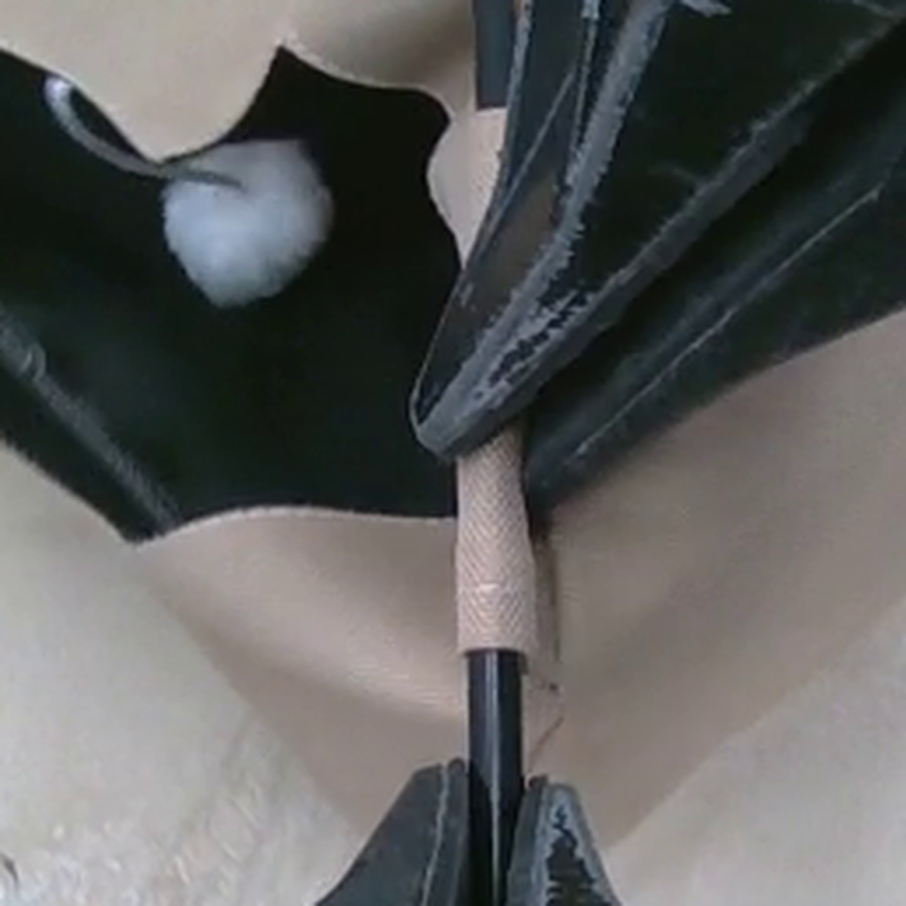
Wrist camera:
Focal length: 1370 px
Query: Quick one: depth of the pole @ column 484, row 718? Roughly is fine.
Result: 0.14m.
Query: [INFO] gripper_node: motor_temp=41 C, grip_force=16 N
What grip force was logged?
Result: 16 N
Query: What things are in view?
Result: A dark rod, a tan sleeve, a fluffy white ball, black and tan sheets of material, and worn dark gripper jaws.
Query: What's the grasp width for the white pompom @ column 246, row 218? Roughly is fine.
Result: 0.03m.
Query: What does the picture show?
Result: A close-up of a dark rod with a tan sleeve around it, in front of black and tan material with a fluffy white ball, with worn dark gripper jaws in view.
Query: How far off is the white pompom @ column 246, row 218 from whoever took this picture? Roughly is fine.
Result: 0.28m.
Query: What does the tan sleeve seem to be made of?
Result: Woven fabric
